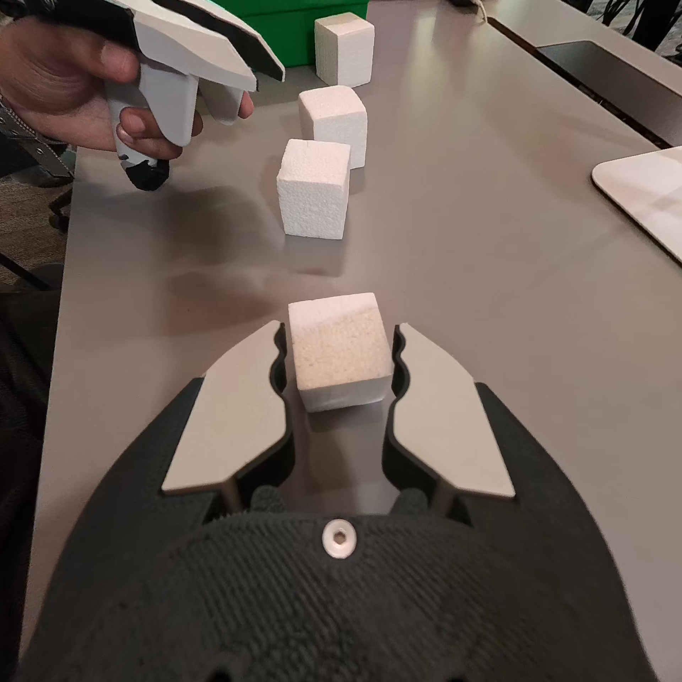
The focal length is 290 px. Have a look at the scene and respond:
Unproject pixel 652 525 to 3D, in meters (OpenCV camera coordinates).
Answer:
(0.164, 0.097, 0.151)

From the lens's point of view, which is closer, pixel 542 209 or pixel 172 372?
pixel 172 372

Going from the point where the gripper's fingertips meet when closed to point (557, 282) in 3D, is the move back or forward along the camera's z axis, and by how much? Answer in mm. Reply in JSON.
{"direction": "forward", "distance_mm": 77}

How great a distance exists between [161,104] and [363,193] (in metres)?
0.16

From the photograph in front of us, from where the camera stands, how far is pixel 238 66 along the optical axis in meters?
0.15

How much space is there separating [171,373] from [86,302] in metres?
0.09

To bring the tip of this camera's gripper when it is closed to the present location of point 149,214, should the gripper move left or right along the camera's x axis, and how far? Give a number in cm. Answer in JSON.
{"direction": "left", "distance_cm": 16.6}

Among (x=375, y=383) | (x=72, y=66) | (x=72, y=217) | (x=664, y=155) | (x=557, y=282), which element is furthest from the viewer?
(x=664, y=155)

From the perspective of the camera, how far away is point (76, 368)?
18.4cm

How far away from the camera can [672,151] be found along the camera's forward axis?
29.6 centimetres

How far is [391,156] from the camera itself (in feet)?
0.96

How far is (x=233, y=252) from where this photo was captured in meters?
0.23

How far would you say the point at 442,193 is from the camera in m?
0.27

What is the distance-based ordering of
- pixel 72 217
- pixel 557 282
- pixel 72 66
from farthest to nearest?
pixel 72 217, pixel 557 282, pixel 72 66

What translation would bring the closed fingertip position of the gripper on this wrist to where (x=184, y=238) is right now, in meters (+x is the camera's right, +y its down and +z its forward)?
(-0.129, -0.077, 0.090)

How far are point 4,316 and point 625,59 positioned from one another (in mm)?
832

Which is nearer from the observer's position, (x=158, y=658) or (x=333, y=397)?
(x=158, y=658)

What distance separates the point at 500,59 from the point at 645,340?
17.05 inches

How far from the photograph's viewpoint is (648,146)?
0.31 m

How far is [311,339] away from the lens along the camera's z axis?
13.7cm

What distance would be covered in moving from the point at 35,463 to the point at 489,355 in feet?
1.17

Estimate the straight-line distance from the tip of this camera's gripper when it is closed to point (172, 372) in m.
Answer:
0.12

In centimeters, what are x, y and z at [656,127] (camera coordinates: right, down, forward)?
(35.8, -24.3, 32.5)

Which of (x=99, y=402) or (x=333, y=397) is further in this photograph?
(x=99, y=402)

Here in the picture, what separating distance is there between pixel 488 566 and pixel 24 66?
1.026 ft

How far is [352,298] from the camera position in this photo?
0.15 m

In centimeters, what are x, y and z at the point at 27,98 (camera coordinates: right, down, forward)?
(-20.1, -15.6, 18.4)
